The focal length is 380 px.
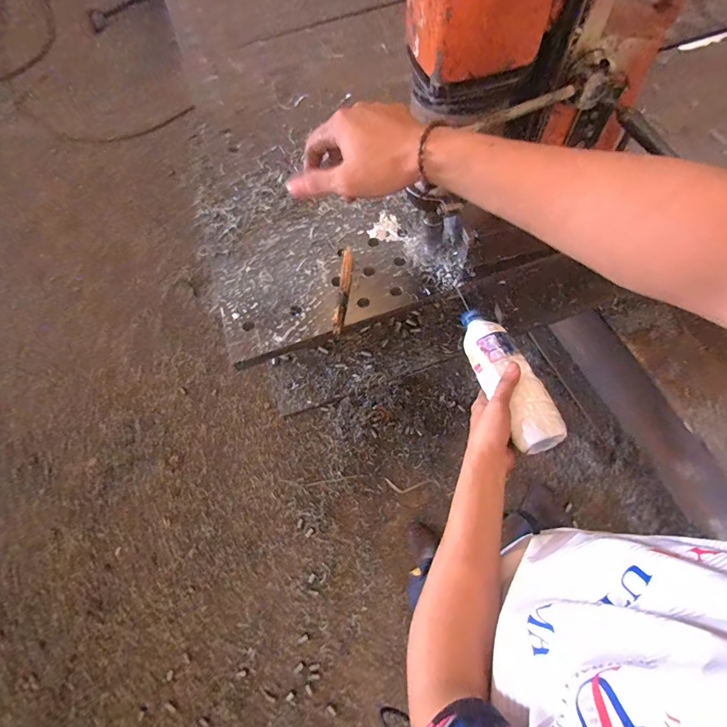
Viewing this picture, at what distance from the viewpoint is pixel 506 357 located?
1.675 feet

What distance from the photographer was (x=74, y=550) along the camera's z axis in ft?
4.140

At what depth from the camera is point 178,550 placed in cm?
125.0

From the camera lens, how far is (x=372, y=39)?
1065mm

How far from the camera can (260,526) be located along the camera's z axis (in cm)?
127.9

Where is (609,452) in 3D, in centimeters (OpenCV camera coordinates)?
(84.8, 30.6, 130.6)

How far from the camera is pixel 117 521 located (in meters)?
1.288

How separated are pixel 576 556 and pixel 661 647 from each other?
145 mm

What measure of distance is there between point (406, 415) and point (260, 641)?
0.838 metres

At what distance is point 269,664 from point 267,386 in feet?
2.878

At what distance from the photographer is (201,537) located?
4.157 ft

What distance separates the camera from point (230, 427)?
1.422 meters

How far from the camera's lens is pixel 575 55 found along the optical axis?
45.1cm

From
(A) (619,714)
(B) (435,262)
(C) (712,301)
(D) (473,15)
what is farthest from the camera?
(B) (435,262)

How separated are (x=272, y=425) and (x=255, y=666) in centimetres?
73.0

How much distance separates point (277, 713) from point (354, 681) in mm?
231

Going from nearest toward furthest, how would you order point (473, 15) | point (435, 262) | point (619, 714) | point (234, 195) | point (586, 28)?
point (619, 714) < point (473, 15) < point (586, 28) < point (435, 262) < point (234, 195)

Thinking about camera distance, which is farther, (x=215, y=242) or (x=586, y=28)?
(x=215, y=242)

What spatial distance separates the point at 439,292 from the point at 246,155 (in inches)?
24.35

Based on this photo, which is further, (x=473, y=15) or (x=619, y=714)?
(x=473, y=15)

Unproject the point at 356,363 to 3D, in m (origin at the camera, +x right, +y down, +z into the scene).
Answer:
(-0.021, 0.001, 1.081)

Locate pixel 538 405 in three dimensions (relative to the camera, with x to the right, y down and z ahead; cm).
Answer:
(22.0, 5.3, 47.5)

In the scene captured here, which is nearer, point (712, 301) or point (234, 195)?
point (712, 301)
